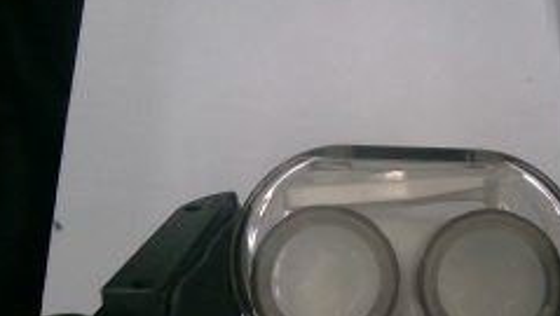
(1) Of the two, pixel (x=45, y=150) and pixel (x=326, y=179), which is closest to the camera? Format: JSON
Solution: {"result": "pixel (x=326, y=179)"}
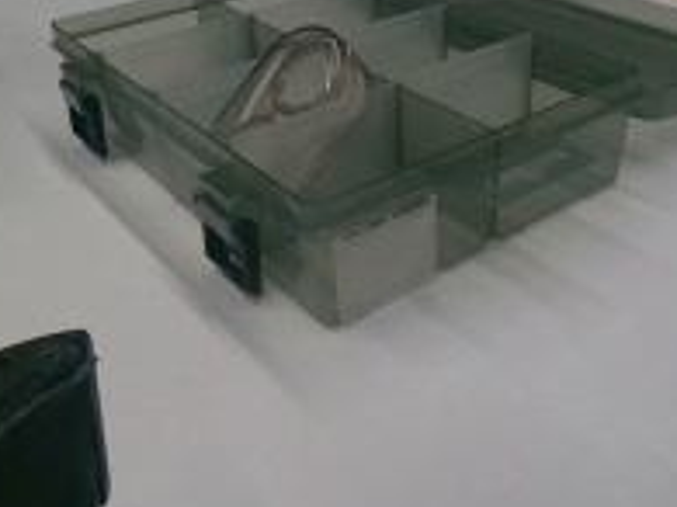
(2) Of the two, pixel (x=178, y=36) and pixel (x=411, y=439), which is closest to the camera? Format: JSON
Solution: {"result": "pixel (x=411, y=439)"}
